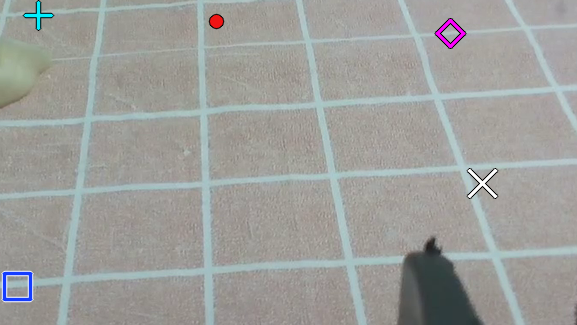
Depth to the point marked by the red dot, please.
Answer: 361 millimetres
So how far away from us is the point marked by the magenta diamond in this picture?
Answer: 356 millimetres
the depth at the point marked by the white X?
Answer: 296 millimetres
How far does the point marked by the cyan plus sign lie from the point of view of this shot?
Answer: 364 millimetres
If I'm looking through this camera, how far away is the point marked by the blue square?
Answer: 260 millimetres
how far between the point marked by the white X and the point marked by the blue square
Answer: 170 millimetres
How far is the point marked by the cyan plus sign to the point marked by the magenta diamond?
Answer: 193 millimetres
